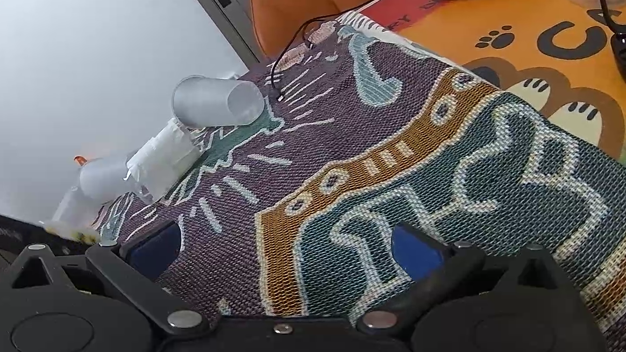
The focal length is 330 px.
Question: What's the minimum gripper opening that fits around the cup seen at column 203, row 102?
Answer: About 6.2 centimeters across.

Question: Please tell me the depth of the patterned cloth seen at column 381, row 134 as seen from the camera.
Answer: It's roughly 22.4 centimeters from the lens.

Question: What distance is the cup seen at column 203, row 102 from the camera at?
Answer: It's about 42.7 centimeters away.

